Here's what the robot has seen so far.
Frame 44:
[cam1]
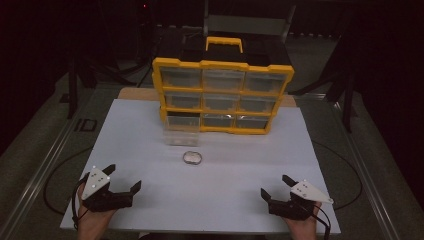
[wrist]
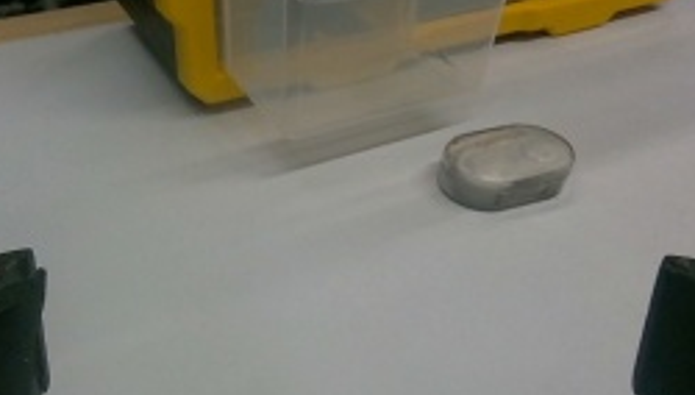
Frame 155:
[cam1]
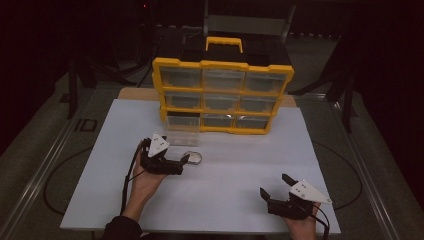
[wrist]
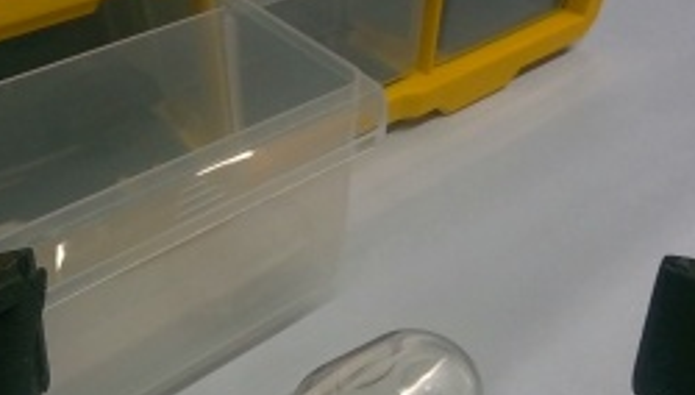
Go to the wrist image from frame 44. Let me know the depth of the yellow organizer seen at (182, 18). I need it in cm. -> Approximately 29.2 centimeters.
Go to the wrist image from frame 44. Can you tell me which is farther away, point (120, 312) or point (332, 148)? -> Point (332, 148).
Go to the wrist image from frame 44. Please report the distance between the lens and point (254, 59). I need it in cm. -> Approximately 27.9 centimeters.
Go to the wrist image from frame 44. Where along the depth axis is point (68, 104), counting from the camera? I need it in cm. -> Approximately 33.5 centimeters.
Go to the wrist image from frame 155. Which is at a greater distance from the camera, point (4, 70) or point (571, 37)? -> Point (571, 37).
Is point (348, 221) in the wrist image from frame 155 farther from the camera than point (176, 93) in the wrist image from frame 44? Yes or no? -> No.
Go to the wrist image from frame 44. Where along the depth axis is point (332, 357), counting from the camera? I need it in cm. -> Approximately 21.4 centimeters.
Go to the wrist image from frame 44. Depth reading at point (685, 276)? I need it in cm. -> Approximately 8.4 centimeters.
